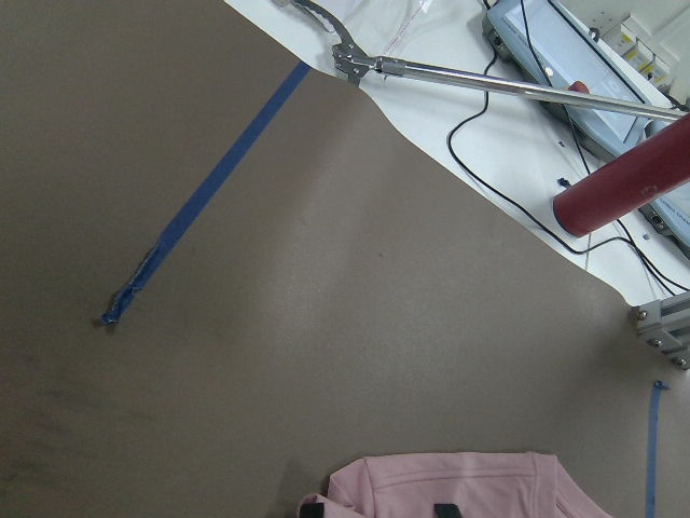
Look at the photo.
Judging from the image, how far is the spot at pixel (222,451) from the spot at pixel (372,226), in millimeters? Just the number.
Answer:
182
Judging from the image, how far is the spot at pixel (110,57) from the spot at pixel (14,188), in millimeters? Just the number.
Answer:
111
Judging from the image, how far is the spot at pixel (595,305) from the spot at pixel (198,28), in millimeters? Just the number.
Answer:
396
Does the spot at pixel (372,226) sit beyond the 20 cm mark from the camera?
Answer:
Yes.
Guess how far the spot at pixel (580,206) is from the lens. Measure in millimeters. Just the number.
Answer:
623
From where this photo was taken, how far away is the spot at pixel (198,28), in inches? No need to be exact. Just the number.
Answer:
14
